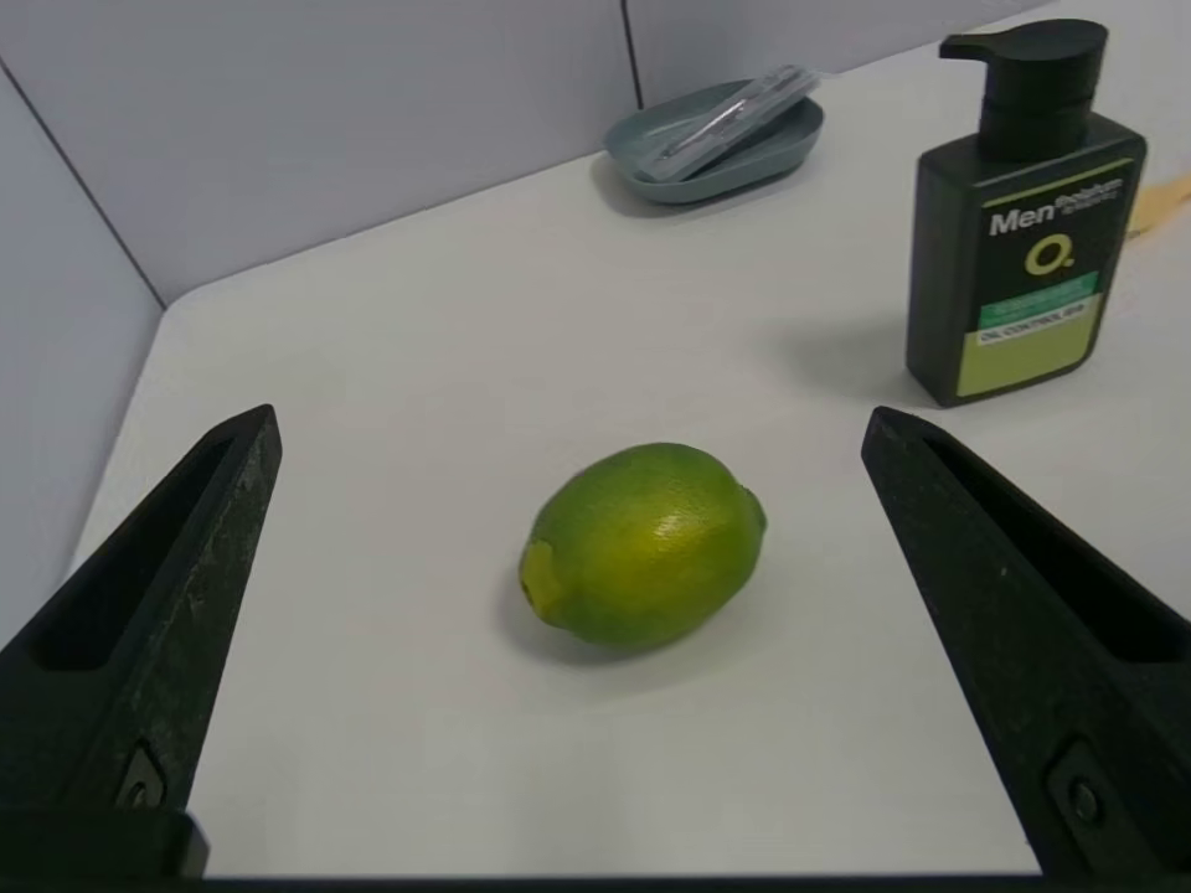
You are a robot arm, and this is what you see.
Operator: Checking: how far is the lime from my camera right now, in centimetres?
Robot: 25.3 centimetres
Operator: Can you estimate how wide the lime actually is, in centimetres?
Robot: 7.6 centimetres
